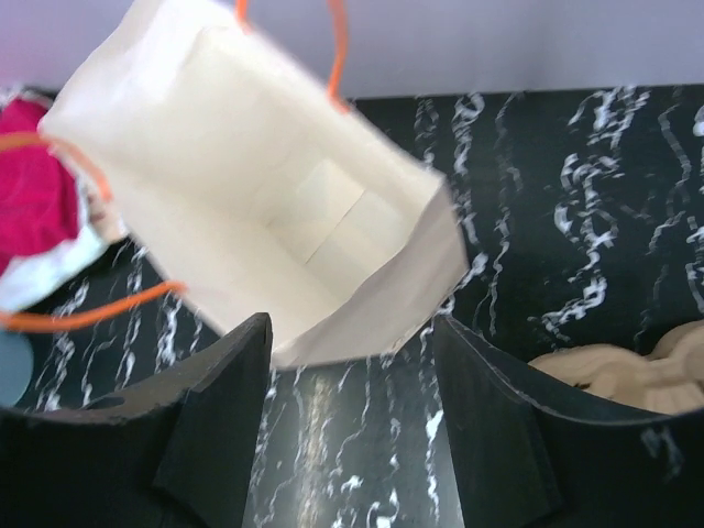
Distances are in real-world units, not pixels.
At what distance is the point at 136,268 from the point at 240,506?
50.4 cm

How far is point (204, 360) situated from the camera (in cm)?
10.2

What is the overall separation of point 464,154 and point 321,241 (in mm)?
175

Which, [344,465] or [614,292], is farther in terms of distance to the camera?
[344,465]

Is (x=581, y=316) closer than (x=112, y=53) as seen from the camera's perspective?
No

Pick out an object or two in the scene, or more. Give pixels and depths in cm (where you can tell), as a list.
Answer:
- paper bag (276, 210): 45.7 cm
- carrier (240, 209)

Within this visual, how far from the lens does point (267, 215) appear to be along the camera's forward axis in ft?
1.506

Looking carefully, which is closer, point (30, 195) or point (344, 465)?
point (344, 465)

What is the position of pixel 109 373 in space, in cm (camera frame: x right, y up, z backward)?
(-30.7, -13.0, -53.1)

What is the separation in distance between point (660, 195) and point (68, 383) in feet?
2.300

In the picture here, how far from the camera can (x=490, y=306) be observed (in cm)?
41.9

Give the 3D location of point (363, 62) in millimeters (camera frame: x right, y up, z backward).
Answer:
(7, 207, -431)

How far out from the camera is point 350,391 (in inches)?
17.46

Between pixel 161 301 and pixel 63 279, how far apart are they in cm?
14.3

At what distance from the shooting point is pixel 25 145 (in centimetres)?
55.3

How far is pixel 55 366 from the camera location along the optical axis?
557 millimetres

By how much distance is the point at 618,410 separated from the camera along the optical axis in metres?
0.070

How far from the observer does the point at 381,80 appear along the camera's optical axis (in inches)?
18.10
